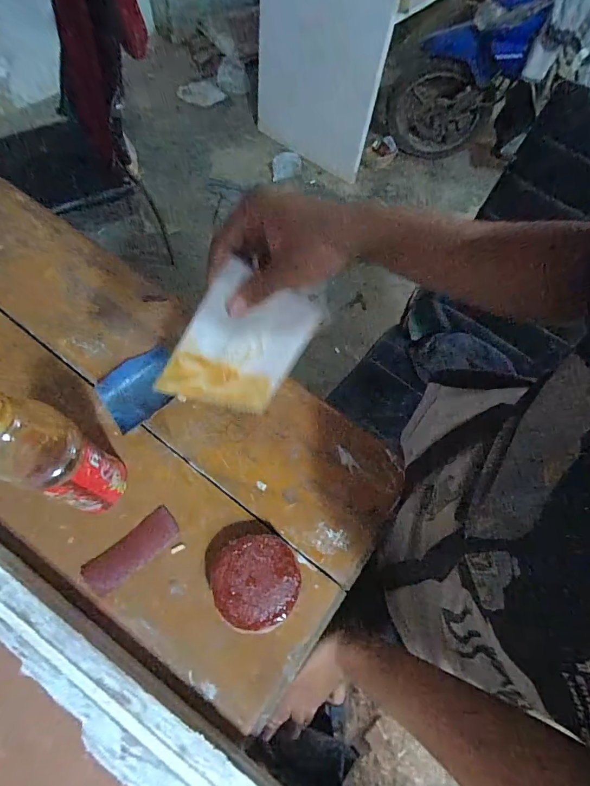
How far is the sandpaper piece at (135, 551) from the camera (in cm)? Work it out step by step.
Edges: (86, 586), (174, 518)
Actual size ≈ 12.0 cm
Size in the image = √((174 − 86)² + (586 − 518)²) = 111 px
Focal length ≈ 400 px
Distance from the camera = focal length × actual size ÷ size in the image = 400 × 12.0 ÷ 111 = 43.2 cm
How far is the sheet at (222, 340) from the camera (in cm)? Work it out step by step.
Edges: (240, 258), (163, 394)
Actual size ≈ 14.7 cm
Size in the image = √((240 − 163)² + (394 − 258)²) = 156 px
Distance from the camera = focal length × actual size ÷ size in the image = 400 × 14.7 ÷ 156 = 37.7 cm
